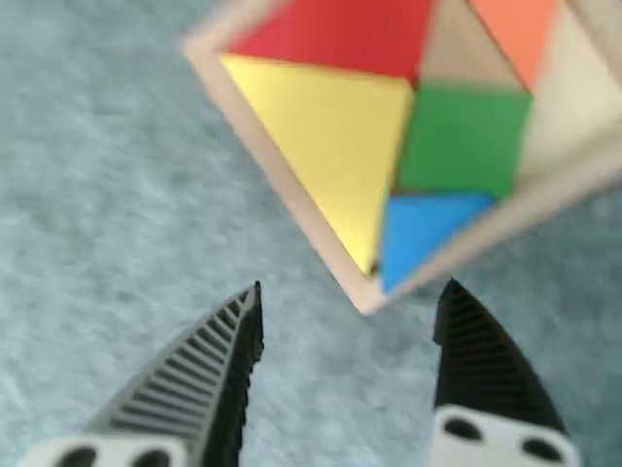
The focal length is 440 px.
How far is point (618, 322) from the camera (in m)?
0.15
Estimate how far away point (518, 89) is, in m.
0.14
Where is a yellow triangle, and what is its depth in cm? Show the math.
Location: (333, 122)
Endpoints: (291, 166), (410, 87)
Apparent size = √((410 - 291)² + (166 - 87)²) = 143 px
Real size ≈ 4.8 cm
Depth = focal length × real size / apparent size = 440 × 4.8 / 143 = 14.8 cm
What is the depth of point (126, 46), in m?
0.17
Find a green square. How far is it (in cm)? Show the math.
Location: (463, 138)
Endpoints: (405, 135), (519, 145)
Apparent size = √((519 - 405)² + (145 - 135)²) = 114 px
Real size ≈ 3.6 cm
Depth = focal length × real size / apparent size = 440 × 3.6 / 114 = 13.9 cm
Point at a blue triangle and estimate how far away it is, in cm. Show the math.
Location: (422, 221)
Endpoints: (397, 196), (439, 246)
Apparent size = √((439 - 397)² + (246 - 196)²) = 65 px
Real size ≈ 2.3 cm
Depth = focal length × real size / apparent size = 440 × 2.3 / 65 = 15.6 cm
